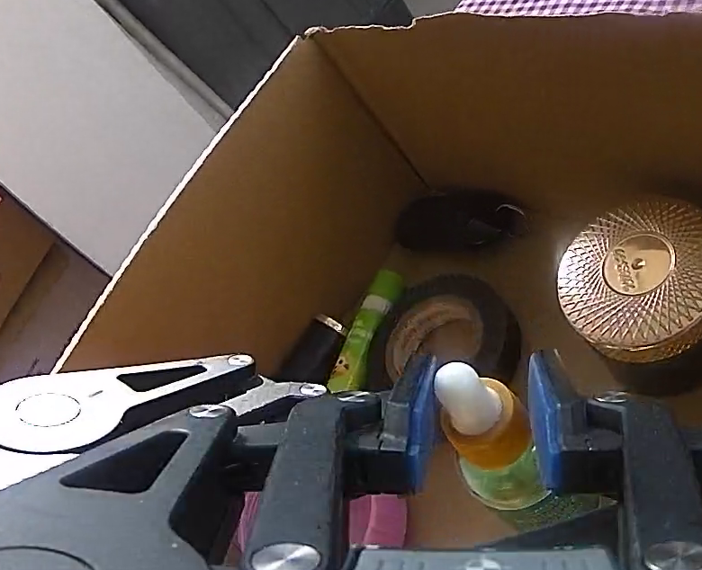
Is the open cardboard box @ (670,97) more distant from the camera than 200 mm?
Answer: no
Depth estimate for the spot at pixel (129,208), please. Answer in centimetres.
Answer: 93.9 cm
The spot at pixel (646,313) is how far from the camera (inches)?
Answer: 6.9 in
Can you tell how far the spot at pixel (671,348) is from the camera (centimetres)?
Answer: 17.4 cm
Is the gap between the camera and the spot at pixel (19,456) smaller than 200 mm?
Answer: yes
